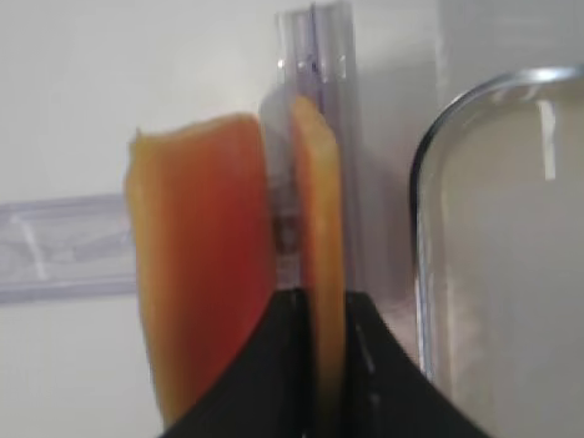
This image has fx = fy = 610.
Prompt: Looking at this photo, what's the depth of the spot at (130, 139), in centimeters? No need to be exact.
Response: 20 cm

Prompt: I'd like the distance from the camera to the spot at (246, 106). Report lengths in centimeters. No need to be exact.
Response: 19 cm

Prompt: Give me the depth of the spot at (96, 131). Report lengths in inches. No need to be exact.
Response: 8 in

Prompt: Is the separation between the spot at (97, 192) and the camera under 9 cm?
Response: no

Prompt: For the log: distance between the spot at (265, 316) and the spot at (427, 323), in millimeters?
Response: 112 mm

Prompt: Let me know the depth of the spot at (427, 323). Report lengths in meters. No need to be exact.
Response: 0.20 m

